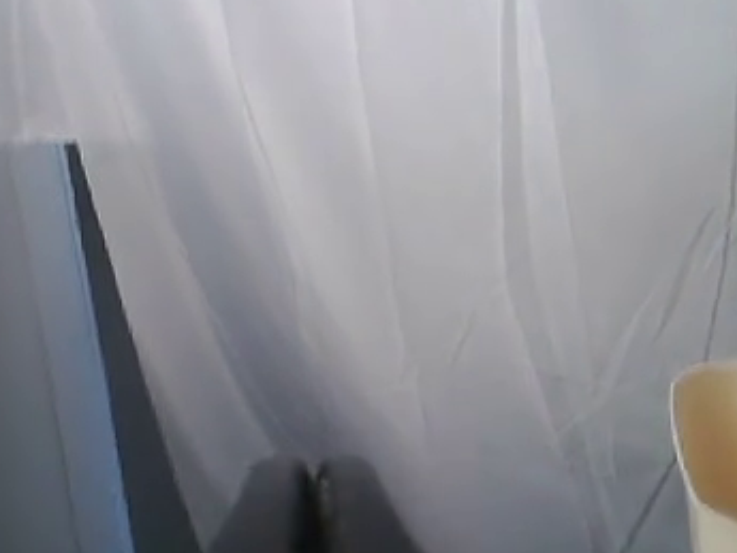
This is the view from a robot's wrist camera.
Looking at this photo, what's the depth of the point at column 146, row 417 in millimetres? 1008
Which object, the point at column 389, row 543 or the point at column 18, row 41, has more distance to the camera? point at column 18, row 41
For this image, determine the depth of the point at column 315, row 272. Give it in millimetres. 912
